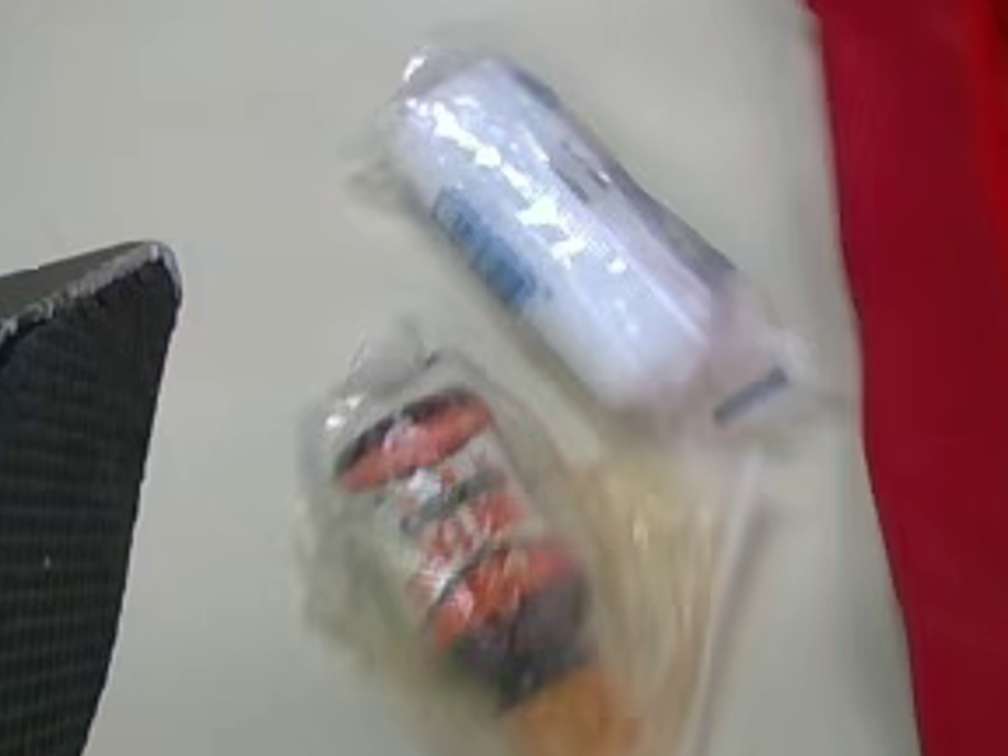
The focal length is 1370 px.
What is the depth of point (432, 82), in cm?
26.6
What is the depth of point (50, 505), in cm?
7.6
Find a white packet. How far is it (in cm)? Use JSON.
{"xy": [652, 320], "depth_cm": 23.2}
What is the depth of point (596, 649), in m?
0.206
